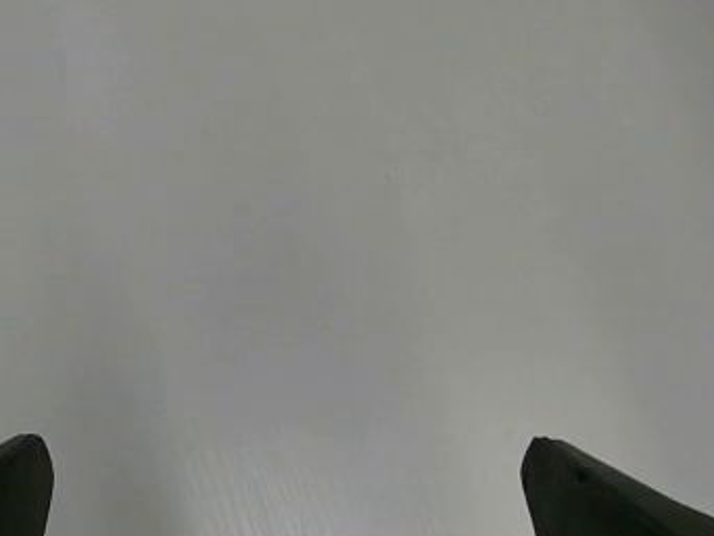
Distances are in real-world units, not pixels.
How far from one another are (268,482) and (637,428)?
190 mm

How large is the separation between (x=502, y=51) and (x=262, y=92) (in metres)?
0.136

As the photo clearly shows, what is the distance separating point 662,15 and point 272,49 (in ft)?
0.770

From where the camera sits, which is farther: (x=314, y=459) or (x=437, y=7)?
(x=437, y=7)

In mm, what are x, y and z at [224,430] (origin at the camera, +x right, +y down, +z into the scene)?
(-58, 71, 346)

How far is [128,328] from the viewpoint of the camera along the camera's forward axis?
34.7 centimetres

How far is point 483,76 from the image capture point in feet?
1.453

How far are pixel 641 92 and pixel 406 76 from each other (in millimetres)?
140

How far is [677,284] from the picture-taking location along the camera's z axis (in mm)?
443

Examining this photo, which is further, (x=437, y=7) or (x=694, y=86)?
(x=694, y=86)

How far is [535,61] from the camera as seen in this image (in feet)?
1.498

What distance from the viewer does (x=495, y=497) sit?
0.375 m

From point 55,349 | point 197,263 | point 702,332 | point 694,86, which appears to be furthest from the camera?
point 694,86

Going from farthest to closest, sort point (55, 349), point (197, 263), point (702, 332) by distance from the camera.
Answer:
point (702, 332) → point (197, 263) → point (55, 349)

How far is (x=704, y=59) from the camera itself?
1.620 ft

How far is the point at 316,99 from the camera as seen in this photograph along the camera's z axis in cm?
40.9

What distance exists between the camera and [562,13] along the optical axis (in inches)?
18.57

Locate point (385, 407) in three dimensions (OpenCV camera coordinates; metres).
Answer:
(0.013, 0.064, 0.372)

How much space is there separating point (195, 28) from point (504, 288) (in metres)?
0.196

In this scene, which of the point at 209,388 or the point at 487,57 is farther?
the point at 487,57

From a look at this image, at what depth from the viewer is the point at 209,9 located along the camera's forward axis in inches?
15.97

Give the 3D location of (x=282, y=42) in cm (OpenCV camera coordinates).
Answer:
(-3.7, -11.0, 41.2)

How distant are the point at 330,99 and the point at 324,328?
0.382 feet
